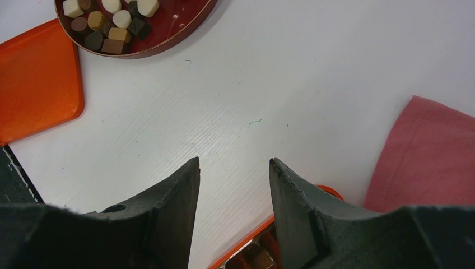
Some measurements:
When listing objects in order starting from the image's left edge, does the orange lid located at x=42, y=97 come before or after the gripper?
before

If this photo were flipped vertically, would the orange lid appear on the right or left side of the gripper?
left

